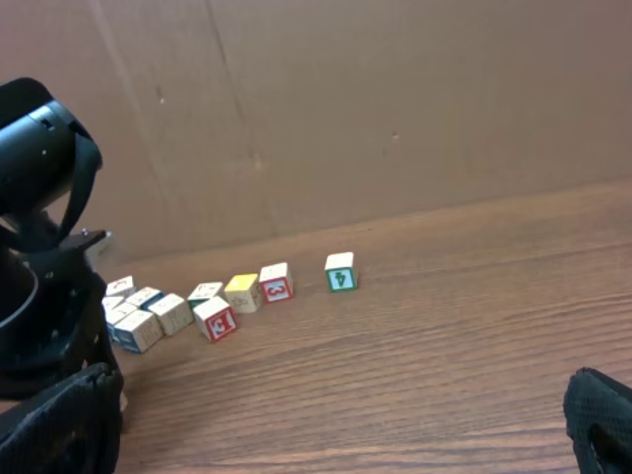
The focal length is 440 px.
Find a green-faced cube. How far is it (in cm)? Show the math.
Pixel: (341, 277)
Edges: (338, 253), (343, 291)
Size in pixels = √((343 - 338)² + (291 - 253)²) = 38 px
Real size ≈ 4.1 cm
Distance from the camera = focal length · real size / size in pixels = 440 · 4.1 / 38 = 47.5 cm
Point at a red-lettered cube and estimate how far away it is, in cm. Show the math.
Pixel: (274, 277)
Edges: (272, 266), (279, 299)
Size in pixels = √((279 - 272)² + (299 - 266)²) = 34 px
Real size ≈ 3.7 cm
Distance from the camera = focal length · real size / size in pixels = 440 · 3.7 / 34 = 47.9 cm
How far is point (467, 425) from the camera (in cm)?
29.9
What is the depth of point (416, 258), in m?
0.52
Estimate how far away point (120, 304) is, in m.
0.49
